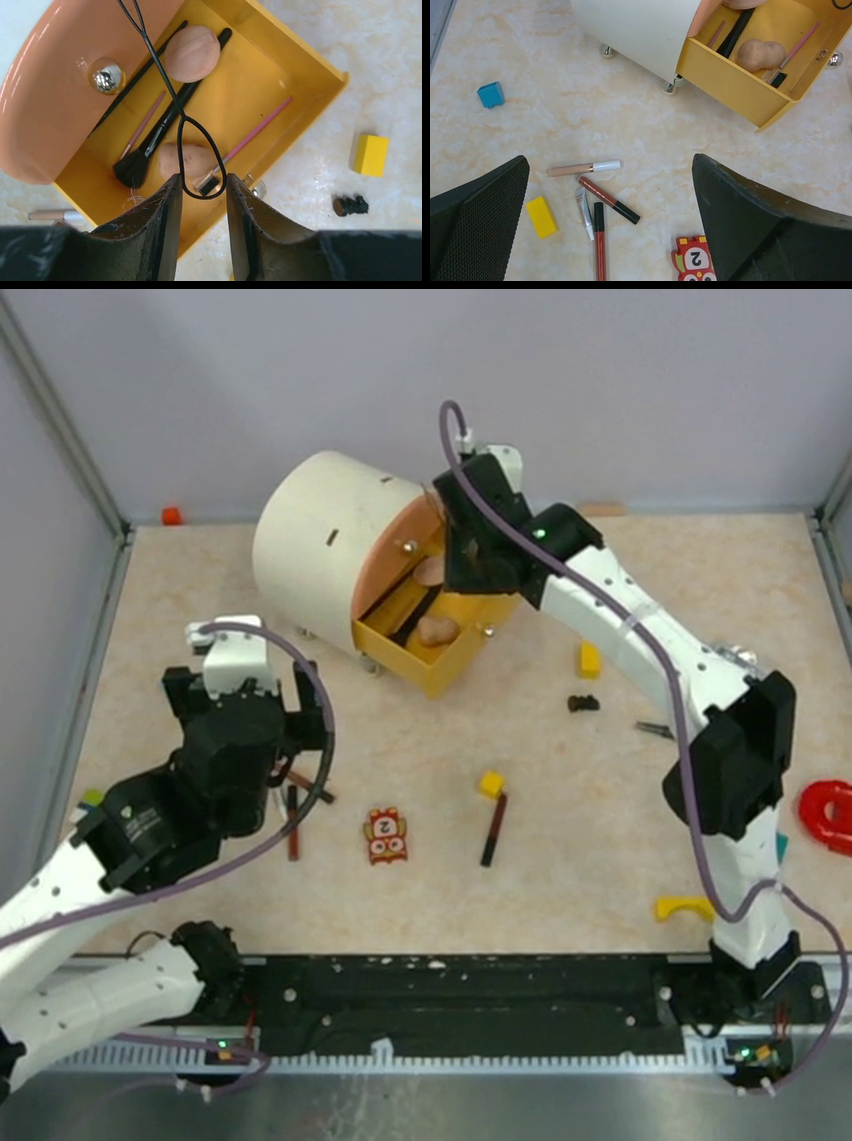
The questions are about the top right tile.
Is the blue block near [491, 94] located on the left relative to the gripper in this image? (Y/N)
Y
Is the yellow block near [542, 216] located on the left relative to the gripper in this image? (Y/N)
Y
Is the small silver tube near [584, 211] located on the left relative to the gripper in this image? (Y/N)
Y
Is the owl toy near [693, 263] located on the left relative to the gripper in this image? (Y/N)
N
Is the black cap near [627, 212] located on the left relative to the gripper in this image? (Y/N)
N
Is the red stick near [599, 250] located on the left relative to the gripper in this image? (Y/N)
Y
